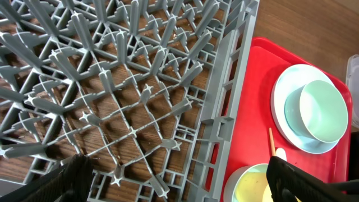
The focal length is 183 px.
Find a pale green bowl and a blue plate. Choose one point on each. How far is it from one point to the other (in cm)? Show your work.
Pale green bowl: pixel (322, 109), depth: about 38.8 cm
Blue plate: pixel (283, 121), depth: about 36.1 cm
Difference in the image plane: about 10.2 cm
Depth difference = 38.8 - 36.1 = 2.7 cm
Distance = sqrt(difference in the image plane^2 + depth difference^2) = sqrt(10.2^2 + 2.7^2) = 10.6 cm
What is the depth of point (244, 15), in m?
0.293
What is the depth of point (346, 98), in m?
0.415
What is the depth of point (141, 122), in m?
0.290
